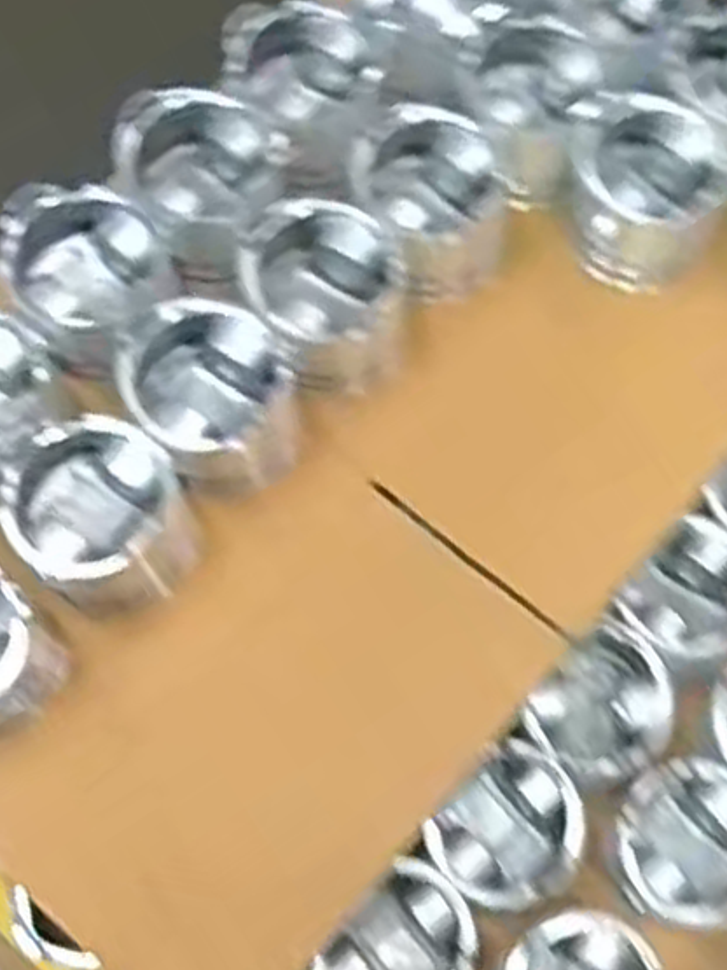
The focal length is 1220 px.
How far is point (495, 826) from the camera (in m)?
0.711
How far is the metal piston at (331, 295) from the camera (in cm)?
73.9
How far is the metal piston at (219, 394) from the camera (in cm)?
71.6
